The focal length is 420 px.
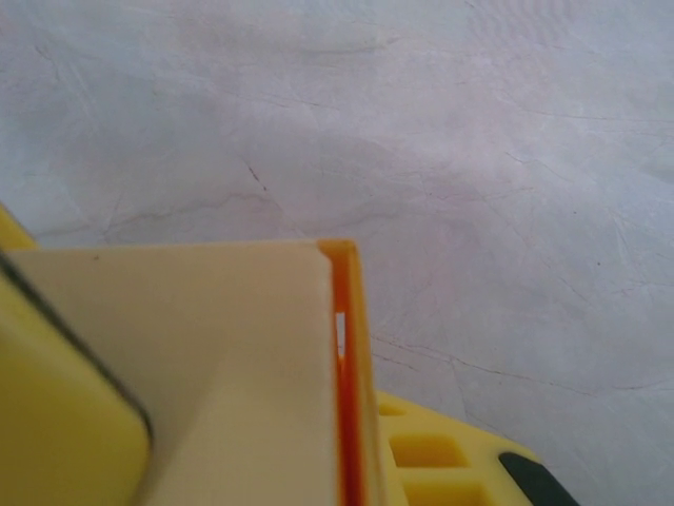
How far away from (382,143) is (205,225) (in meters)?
0.092

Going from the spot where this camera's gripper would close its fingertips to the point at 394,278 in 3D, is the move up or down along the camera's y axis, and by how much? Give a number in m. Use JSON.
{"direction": "up", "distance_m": 0.026}

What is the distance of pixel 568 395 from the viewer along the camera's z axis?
131 mm

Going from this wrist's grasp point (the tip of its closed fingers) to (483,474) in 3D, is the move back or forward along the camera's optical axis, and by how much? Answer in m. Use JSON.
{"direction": "back", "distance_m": 0.036}

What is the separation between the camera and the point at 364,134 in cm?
20.6

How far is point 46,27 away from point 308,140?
0.720 ft

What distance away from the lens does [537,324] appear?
0.145 meters

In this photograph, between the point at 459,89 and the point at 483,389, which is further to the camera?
the point at 459,89

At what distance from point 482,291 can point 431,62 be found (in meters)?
0.153

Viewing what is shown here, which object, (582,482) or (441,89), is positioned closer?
(582,482)

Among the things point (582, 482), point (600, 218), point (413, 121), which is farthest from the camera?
point (413, 121)

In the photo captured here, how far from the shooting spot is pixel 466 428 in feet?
0.229

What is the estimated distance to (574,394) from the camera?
5.16 inches

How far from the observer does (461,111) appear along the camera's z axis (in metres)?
0.214

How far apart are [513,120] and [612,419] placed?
0.145 m

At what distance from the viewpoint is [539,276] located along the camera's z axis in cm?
15.6

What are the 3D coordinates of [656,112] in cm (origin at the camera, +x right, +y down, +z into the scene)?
(16.6, -7.3, 21.0)

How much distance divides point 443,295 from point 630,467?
0.240 ft

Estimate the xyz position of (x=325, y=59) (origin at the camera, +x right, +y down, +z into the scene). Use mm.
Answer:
(-4, -116, 245)

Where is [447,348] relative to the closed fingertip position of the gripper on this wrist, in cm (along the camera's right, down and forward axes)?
(3.8, -0.3, 4.8)

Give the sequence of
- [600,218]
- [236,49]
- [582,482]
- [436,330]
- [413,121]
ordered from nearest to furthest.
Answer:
[582,482] < [436,330] < [600,218] < [413,121] < [236,49]

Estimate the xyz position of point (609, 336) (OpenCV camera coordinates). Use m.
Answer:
(0.096, 0.028, 0.142)

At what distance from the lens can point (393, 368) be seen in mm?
138

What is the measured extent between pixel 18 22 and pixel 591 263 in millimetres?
378

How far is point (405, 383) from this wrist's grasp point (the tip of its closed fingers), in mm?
48

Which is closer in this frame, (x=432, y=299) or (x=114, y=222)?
(x=432, y=299)

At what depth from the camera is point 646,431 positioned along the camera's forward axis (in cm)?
12.4
